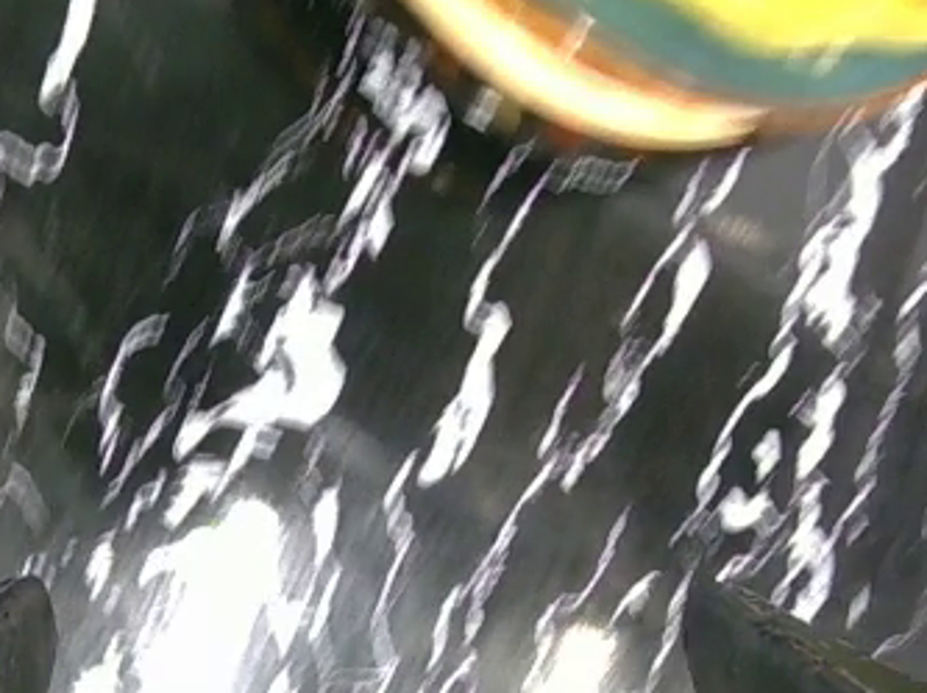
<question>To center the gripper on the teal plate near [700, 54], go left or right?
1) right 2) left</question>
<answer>1)</answer>
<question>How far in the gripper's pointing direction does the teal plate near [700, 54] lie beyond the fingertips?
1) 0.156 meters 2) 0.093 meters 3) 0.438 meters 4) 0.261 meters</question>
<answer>1)</answer>
